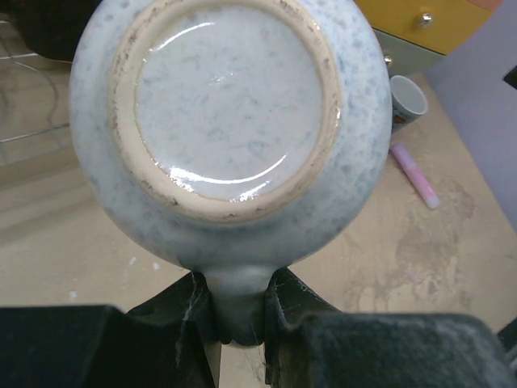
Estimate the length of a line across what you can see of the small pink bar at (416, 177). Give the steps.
Real size ≈ 12.0 cm
Edge pixels: (394, 144), (436, 206)
Apparent size = √((436 - 394)² + (206 - 144)²) = 75 px
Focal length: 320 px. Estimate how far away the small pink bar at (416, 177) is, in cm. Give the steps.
Depth = focal length · real size / apparent size = 320 · 12.0 / 75 = 51.2 cm
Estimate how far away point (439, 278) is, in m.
0.451
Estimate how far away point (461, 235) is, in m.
0.510
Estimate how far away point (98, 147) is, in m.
0.076
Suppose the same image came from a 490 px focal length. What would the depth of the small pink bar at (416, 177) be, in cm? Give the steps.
Depth = focal length · real size / apparent size = 490 · 12.0 / 75 = 78.4 cm
